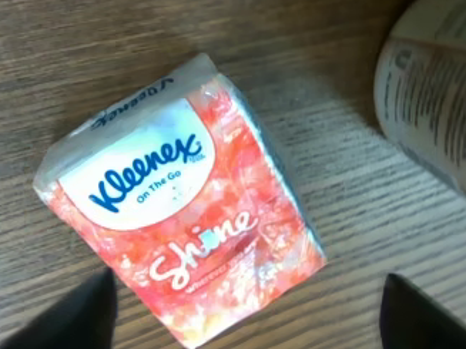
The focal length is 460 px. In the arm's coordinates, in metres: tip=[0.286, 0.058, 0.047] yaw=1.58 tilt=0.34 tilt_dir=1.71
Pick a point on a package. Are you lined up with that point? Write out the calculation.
Package: pixel (161, 181)
Where the gripper would land: (206, 211)
Gap right in the image ≈ -0.011 m
Gap up in the image ≈ 0.011 m
Image right, in the arm's axes = (cos(yaw), sin(yaw)) = (cos(1.58), sin(1.58)) = (-0.009, 1.000)
Image up, in the arm's axes = (-sin(yaw), cos(yaw)) = (-1.000, -0.009)
Move = gap right × image right + gap up × image up = -0.011 × (-0.009, 1.000) + 0.011 × (-1.000, -0.009) = (-0.011, -0.011) m
New position = tip + move = (0.286, 0.058) + (-0.011, -0.011) = (0.275, 0.047) m
Distance to move = √((-0.011)² + (-0.011)²) = 0.016 m
Lined up (within 0.02 m)? 0.016 < 0.02, so yes
